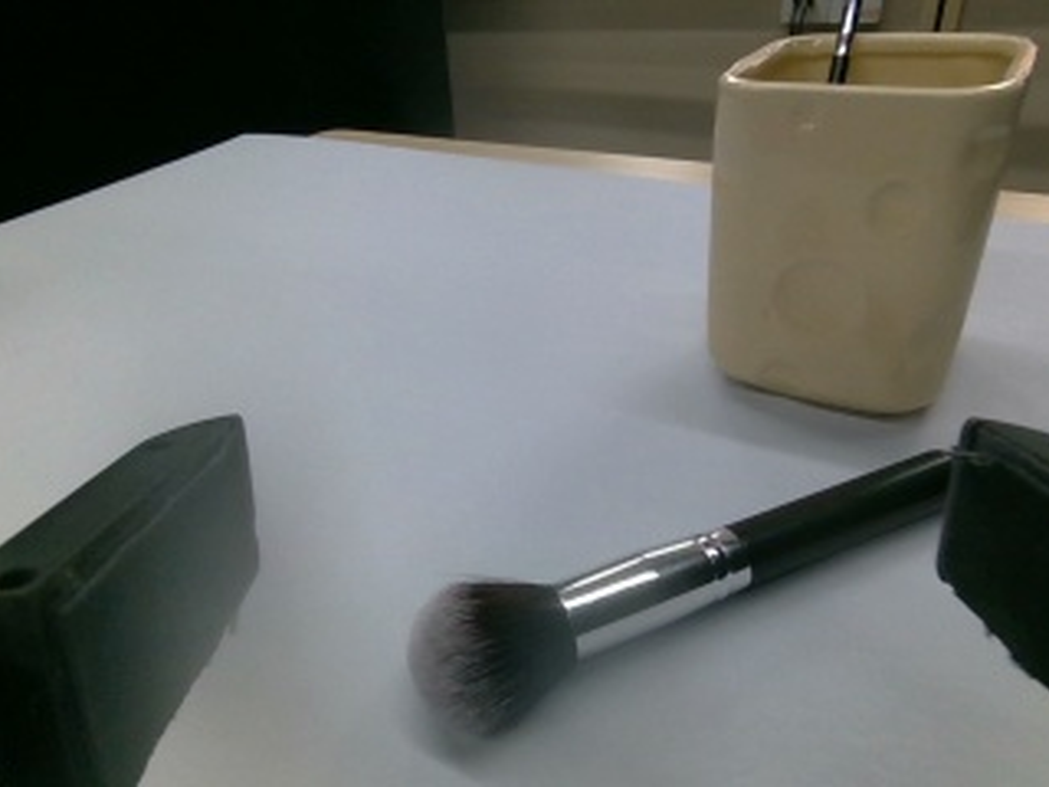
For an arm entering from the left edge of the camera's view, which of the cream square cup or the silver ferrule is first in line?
the silver ferrule
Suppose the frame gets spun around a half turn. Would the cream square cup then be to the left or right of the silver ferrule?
left
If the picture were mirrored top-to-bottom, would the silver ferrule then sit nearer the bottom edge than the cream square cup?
no
